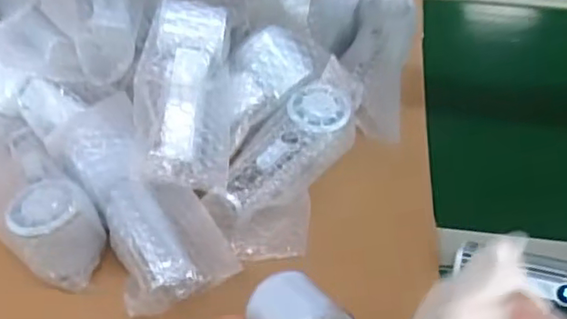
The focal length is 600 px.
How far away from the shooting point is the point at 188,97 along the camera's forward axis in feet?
1.655

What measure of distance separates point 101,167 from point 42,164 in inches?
2.64

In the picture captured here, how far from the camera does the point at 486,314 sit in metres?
0.338

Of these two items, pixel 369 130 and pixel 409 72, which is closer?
pixel 369 130

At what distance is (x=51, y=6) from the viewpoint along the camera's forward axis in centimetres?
54.0

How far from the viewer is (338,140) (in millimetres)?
542

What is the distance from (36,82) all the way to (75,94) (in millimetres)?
38

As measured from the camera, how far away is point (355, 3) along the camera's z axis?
2.215 feet

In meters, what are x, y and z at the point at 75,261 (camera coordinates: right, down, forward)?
(-0.161, 0.079, 0.464)

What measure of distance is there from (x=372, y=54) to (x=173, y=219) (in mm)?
288

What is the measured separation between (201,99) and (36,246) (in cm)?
17.4

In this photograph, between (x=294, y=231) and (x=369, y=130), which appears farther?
(x=369, y=130)

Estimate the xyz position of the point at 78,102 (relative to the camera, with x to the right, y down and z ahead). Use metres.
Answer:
(-0.184, -0.051, 0.544)

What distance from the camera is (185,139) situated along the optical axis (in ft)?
1.571

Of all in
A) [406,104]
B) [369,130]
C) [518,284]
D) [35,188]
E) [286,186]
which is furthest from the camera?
[406,104]

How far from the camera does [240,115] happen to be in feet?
1.715

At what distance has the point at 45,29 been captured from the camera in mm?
546

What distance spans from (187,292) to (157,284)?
2.3 centimetres

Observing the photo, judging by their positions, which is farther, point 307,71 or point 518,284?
point 307,71

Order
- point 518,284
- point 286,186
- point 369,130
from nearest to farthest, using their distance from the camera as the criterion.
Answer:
1. point 518,284
2. point 286,186
3. point 369,130

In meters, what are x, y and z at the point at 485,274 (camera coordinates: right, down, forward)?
(0.118, 0.067, 0.351)

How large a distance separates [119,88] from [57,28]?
73 mm

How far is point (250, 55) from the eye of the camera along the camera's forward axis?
536 millimetres
